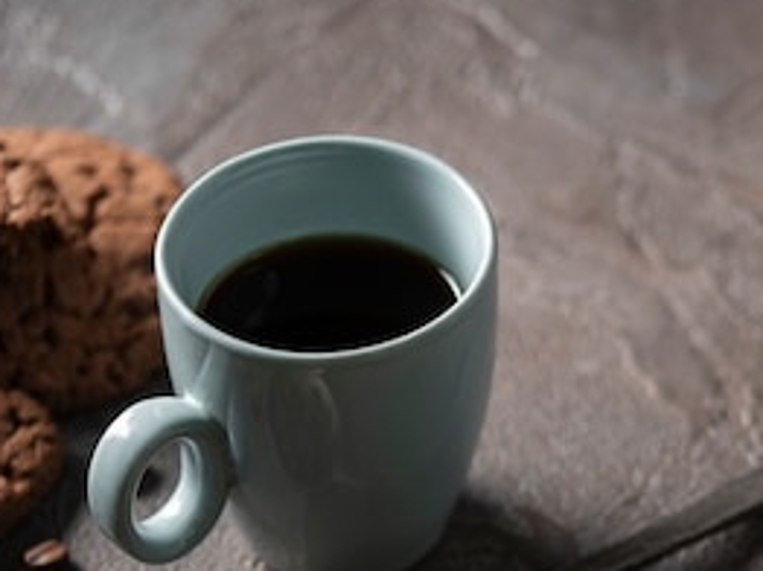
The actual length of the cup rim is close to 6.0 cm.
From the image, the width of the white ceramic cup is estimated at 5.9 cm.
